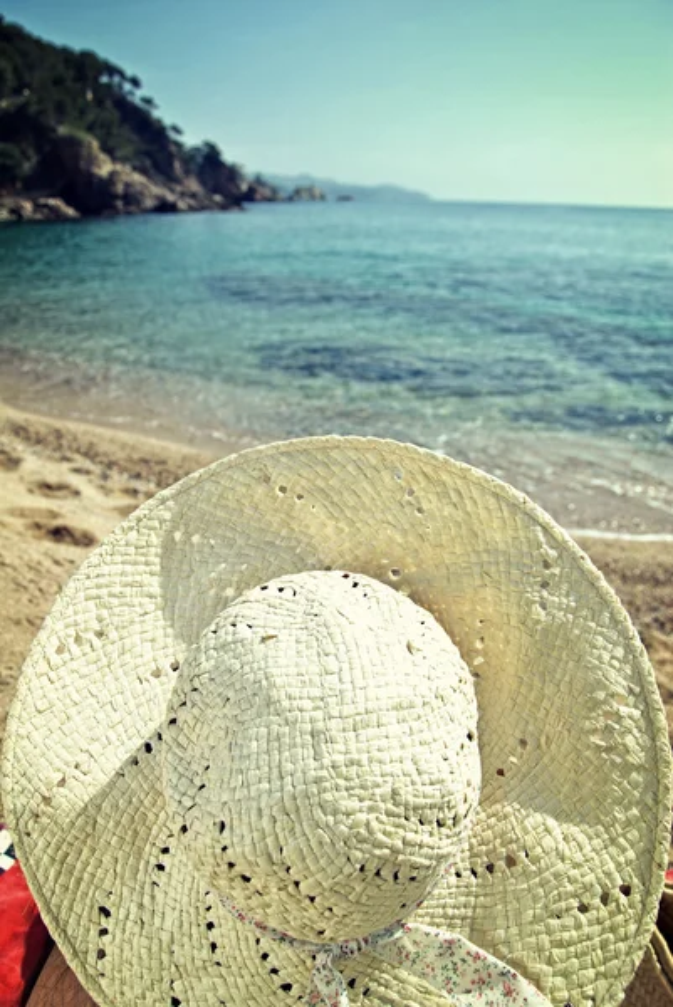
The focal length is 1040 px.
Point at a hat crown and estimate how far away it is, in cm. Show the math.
Position in the image: (324, 754)
Edges: (318, 939), (328, 573)
Size in the image = √((328 - 318)² + (939 - 573)²) = 366 px
Physical size ≈ 20.0 cm
Depth = focal length × physical size / size in the image = 1040 × 20.0 / 366 = 56.8 cm
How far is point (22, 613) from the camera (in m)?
0.589
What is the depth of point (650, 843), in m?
0.569
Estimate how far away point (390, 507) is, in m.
0.572
